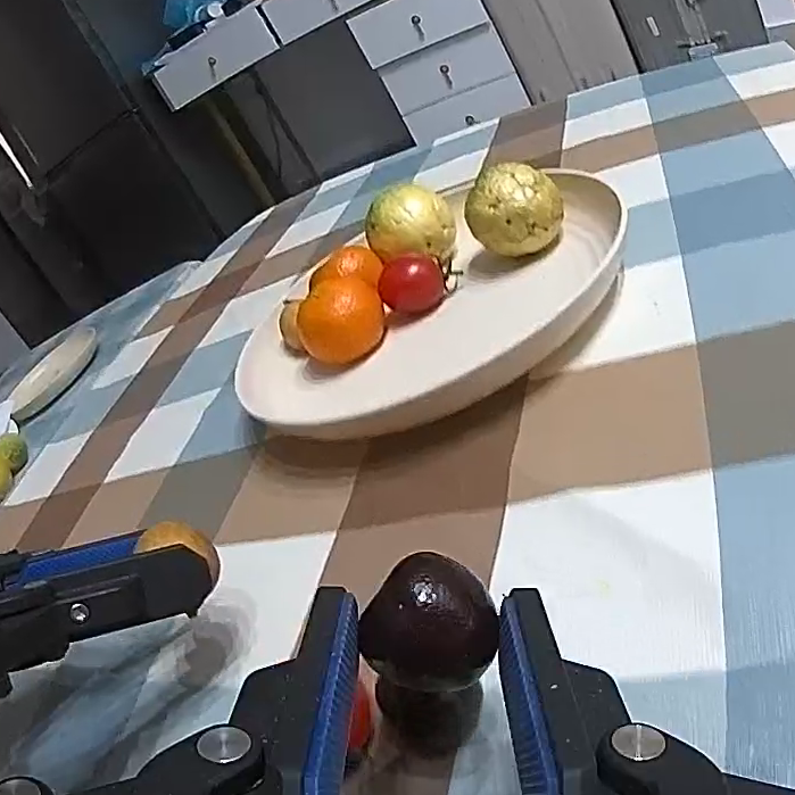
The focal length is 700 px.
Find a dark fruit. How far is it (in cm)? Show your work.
Pixel: (427, 628)
Opposite edges: (394, 683), (471, 572)
Size in the image = √((471 − 394)² + (683 − 572)²) = 135 px
Physical size ≈ 2.5 cm
Distance from the camera = focal length × physical size / size in the image = 700 × 2.5 / 135 = 13.0 cm
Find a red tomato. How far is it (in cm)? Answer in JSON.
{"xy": [414, 279], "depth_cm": 32.3}
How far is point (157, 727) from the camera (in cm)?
21.4
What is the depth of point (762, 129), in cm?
34.4
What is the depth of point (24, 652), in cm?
14.6
